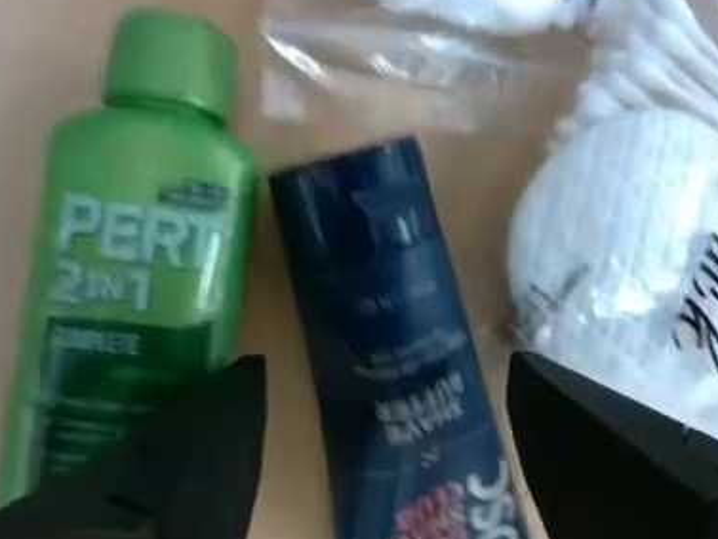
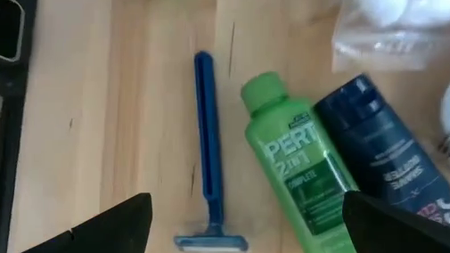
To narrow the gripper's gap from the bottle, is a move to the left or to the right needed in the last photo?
right

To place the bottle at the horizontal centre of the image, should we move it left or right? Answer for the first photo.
right

